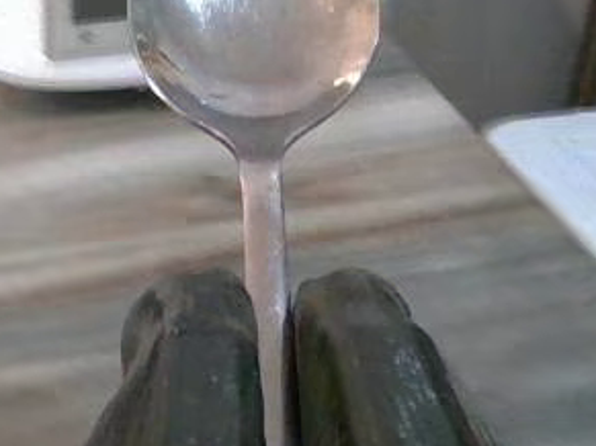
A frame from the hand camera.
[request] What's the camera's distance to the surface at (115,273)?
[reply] 11.3 inches
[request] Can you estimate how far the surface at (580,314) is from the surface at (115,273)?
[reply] 5.9 inches
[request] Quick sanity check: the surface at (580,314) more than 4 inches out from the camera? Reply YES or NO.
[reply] YES
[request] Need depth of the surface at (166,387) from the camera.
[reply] 2.8 inches
